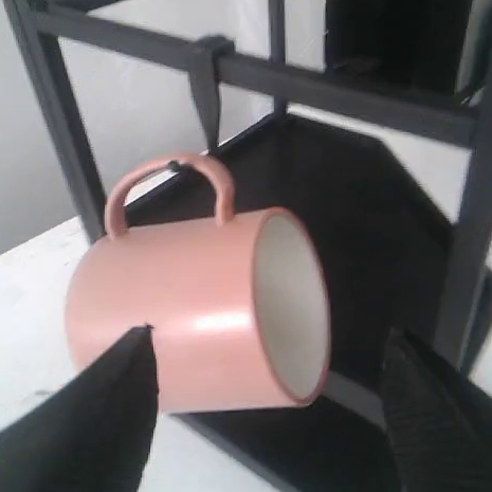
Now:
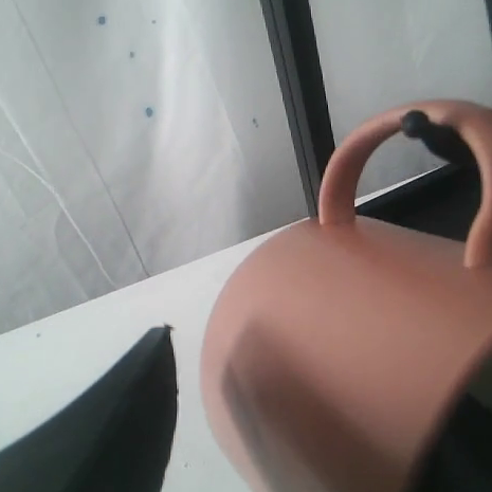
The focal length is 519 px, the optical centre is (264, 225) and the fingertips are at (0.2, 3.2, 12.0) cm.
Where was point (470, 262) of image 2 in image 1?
[220, 224]
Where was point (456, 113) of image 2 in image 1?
[191, 158]
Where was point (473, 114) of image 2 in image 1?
[198, 159]
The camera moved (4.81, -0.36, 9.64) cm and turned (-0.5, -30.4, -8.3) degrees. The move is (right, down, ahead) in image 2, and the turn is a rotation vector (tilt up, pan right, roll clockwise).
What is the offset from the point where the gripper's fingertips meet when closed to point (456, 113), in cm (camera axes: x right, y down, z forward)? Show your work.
Same point in image 1: (191, 158)
Lens distortion: small
Without the rotation = (191, 158) rotated by (0.5, 30.4, 8.3) degrees = (489, 159)
Parallax in y = 159 − 113 = 46 px
Pixels from centre = 159 − 225 = -66 px
Depth = (focal length × move down − pixels from centre × move ahead) / parallax = (519 × (-0.36) − (-66) × 9.64) / 46 = (-186.84 − (-636.24)) / 46 = 449.4 / 46 = 9.8 cm
Right of the camera = (x − centre x) × depth / focal length = (456 − 264) × 9.8 / 519 = 3.6 cm
Down from the camera = (y − centre y) × depth / focal length = (113 − 225) × 9.8 / 519 = -2.1 cm
From the fingertips = (right, down, depth) − fingertips = (3.6, -2.1, 9.8) − (0.2, 3.2, 12.0) = (3.4, -5.3, -2.2) cm
If I closed now, would that point be between the fingertips? no
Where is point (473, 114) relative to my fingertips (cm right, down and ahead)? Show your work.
Same point in image 1: (198, 159)
Lens distortion: small
Without the rotation = (198, 159) rotated by (0.5, 30.4, 8.3) degrees = (497, 160)
Parallax in y = 160 − 114 = 46 px
Pixels from centre = 160 − 225 = -65 px
Depth = (focal length × move down − pixels from centre × move ahead) / parallax = (519 × (-0.36) − (-65) × 9.64) / 46 = (-186.84 − (-626.6)) / 46 = 439.76 / 46 = 9.6 cm
Right of the camera = (x − centre x) × depth / focal length = (473 − 264) × 9.6 / 519 = 3.9 cm
Down from the camera = (y − centre y) × depth / focal length = (114 − 225) × 9.6 / 519 = -2.1 cm
From the fingertips = (right, down, depth) − fingertips = (3.9, -2.1, 9.6) − (0.2, 3.2, 12.0) = (3.7, -5.3, -2.4) cm
If I closed now, would that point be between the fingertips? no
